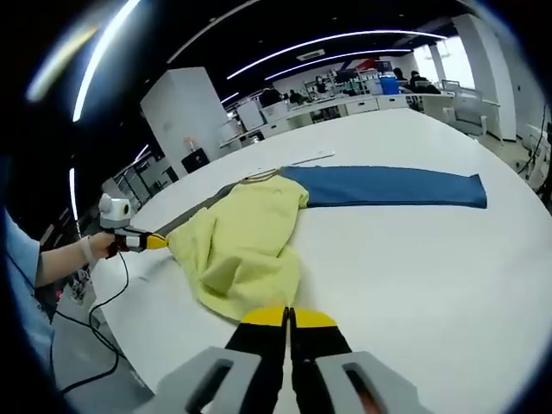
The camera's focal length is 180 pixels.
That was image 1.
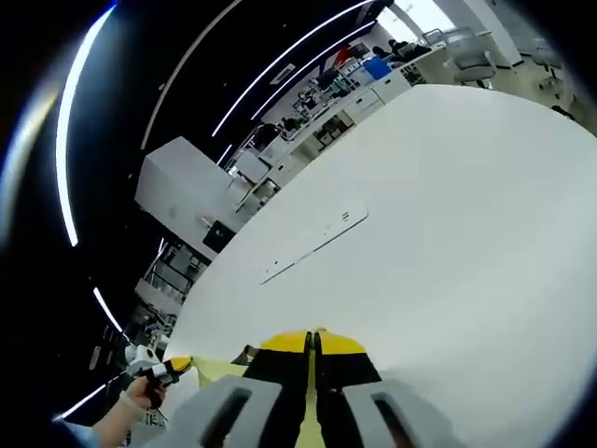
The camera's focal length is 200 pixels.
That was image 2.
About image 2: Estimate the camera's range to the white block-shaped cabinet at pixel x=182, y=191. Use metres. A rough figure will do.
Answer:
roughly 2.4 m
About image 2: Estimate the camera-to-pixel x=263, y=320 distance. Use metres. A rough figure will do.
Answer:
roughly 0.3 m
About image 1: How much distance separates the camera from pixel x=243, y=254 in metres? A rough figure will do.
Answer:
roughly 0.2 m
